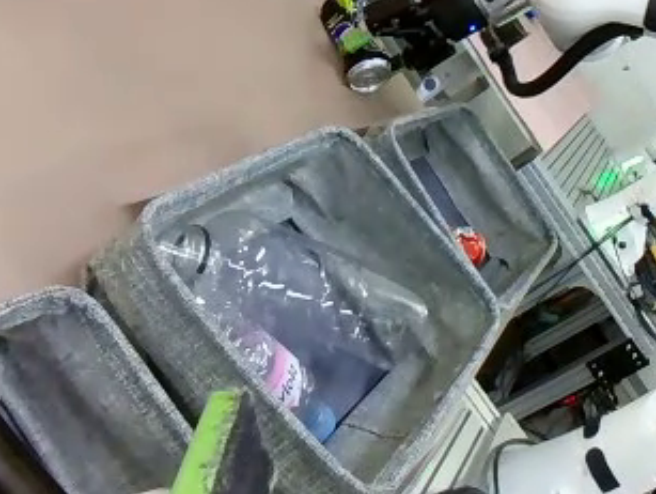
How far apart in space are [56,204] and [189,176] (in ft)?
0.46

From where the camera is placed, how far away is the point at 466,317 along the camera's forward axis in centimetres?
66.8

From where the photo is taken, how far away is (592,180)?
2228mm

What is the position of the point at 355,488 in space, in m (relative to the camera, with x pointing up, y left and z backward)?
(-0.137, -0.013, -0.427)

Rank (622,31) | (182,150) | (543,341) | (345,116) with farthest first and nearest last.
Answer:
1. (543,341)
2. (345,116)
3. (622,31)
4. (182,150)

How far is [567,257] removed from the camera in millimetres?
1909

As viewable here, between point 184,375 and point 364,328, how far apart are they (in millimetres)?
267

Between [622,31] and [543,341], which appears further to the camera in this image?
[543,341]

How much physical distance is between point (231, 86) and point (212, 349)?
1.213ft

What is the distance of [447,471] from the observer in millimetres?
918

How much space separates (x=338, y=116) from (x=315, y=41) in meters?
0.12

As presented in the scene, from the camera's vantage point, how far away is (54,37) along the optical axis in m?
0.58

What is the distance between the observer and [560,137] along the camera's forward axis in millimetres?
2025

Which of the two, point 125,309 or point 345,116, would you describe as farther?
point 345,116

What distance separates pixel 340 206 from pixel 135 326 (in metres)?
0.29

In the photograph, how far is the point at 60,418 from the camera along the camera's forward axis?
1.336 ft

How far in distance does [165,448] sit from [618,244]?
180.8cm

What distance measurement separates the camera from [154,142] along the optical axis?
612 mm

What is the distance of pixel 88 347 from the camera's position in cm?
38.9

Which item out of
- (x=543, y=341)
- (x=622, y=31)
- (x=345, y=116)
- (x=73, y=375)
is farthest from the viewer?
(x=543, y=341)

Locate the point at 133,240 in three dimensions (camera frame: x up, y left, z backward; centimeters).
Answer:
(0.3, 11.2, -43.9)

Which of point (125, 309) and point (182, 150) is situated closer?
point (125, 309)

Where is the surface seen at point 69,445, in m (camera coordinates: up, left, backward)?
(-0.111, 0.145, -0.409)
